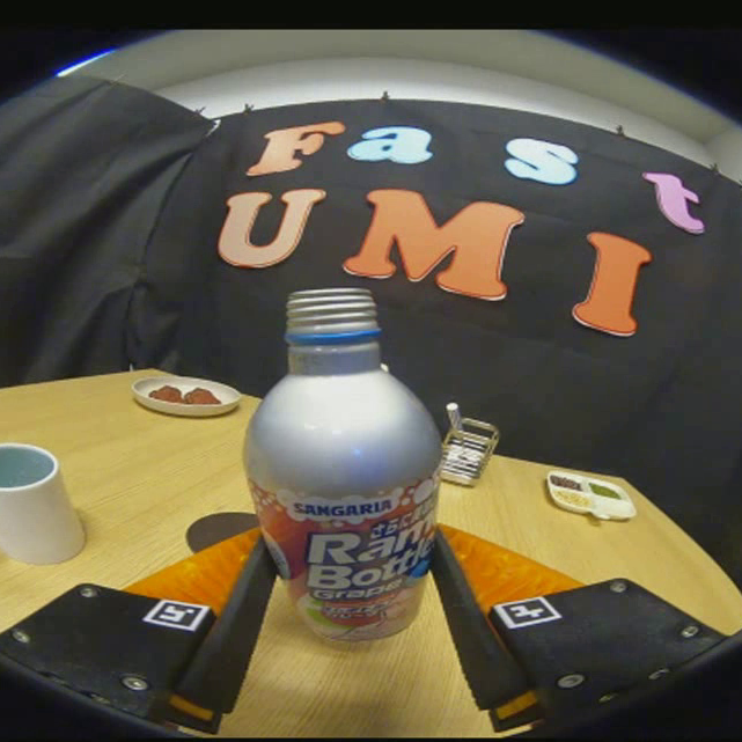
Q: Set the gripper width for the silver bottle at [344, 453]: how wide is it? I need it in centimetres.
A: 5.7 cm
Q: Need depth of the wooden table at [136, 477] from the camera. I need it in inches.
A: 15.0 in
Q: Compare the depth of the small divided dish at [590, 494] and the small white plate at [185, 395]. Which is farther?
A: The small white plate
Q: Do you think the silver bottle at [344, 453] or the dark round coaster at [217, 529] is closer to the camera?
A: The silver bottle
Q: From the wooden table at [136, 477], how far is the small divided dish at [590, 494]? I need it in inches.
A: 27.6 in
